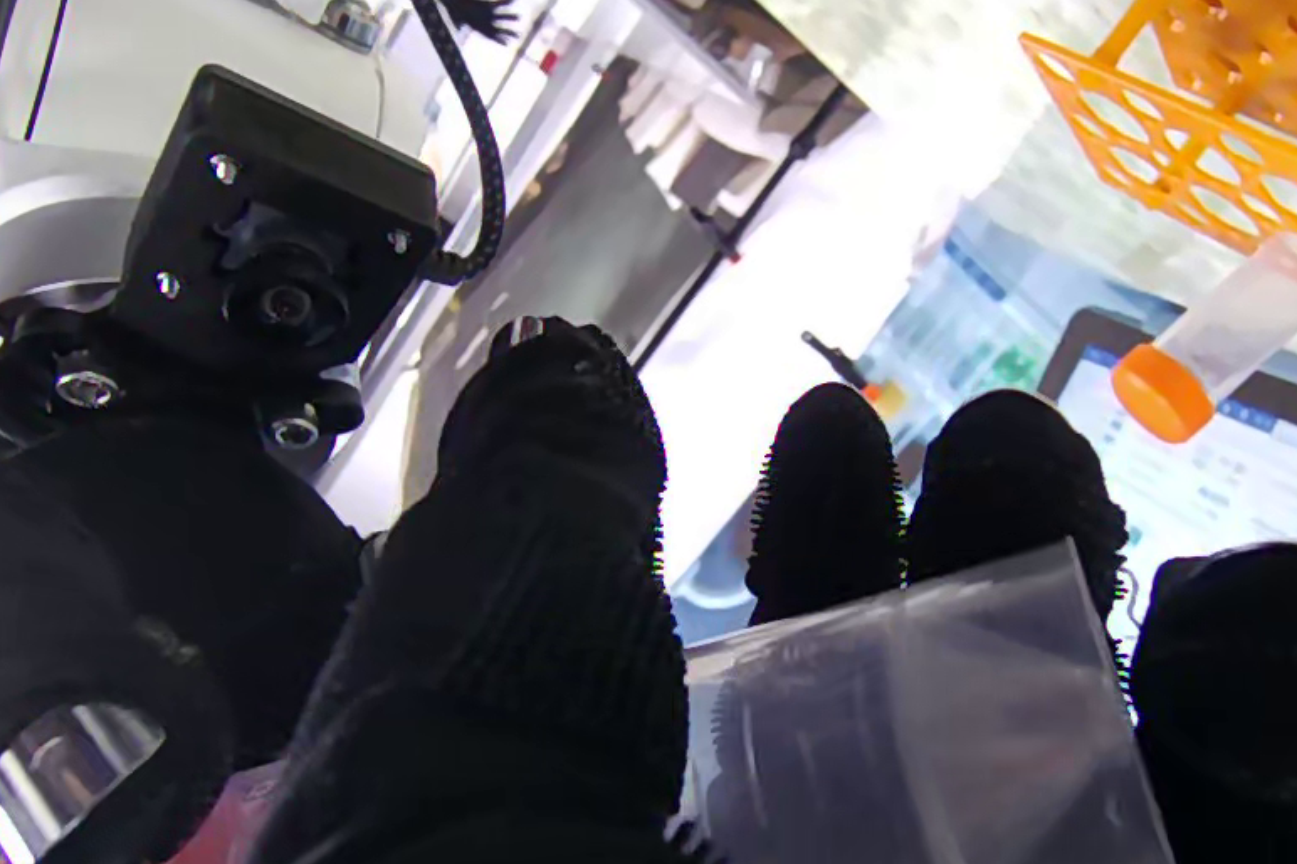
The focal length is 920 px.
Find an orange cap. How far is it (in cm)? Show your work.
Location: (1161, 397)
Edges: (1123, 356), (1198, 431)
Size in pixels = sqrt((1198 - 1123)**2 + (431 - 356)**2) = 106 px
Real size ~ 3.4 cm
Distance from the camera = focal length * real size / size in pixels = 920 * 3.4 / 106 = 29.5 cm
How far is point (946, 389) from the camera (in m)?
1.01
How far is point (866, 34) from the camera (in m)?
0.62
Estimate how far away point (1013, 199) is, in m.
0.77
